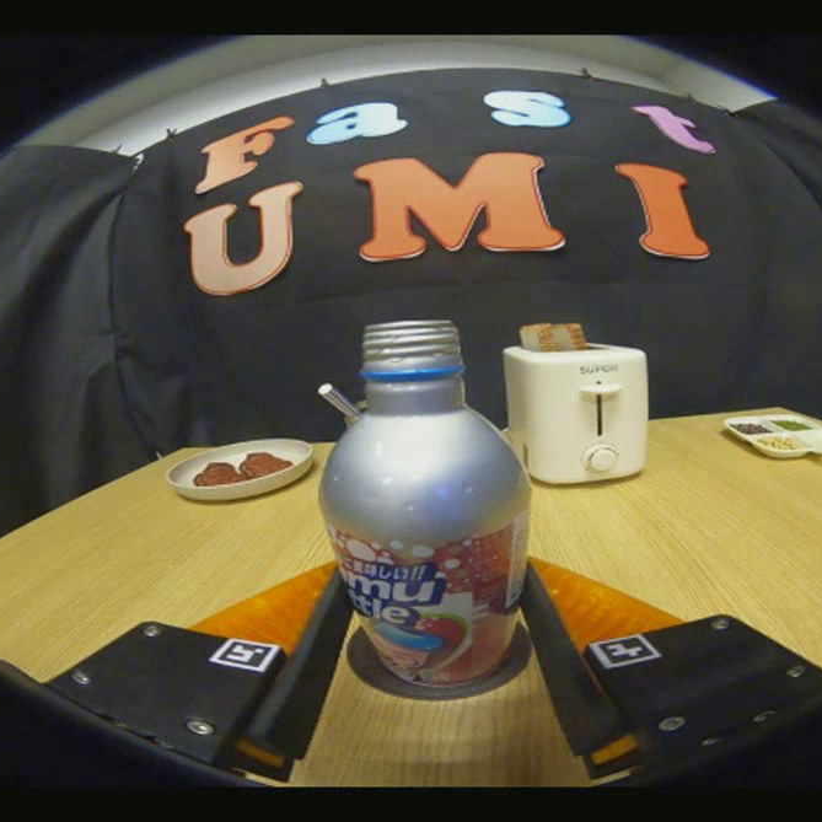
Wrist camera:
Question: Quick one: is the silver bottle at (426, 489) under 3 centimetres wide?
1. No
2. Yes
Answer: 1. No

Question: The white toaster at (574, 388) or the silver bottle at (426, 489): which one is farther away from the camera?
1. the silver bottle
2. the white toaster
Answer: 2. the white toaster

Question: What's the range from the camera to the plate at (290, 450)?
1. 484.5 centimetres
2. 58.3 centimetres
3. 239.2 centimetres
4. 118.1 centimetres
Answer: 2. 58.3 centimetres

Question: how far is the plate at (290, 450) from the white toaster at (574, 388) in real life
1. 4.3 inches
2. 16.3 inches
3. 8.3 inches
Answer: 2. 16.3 inches

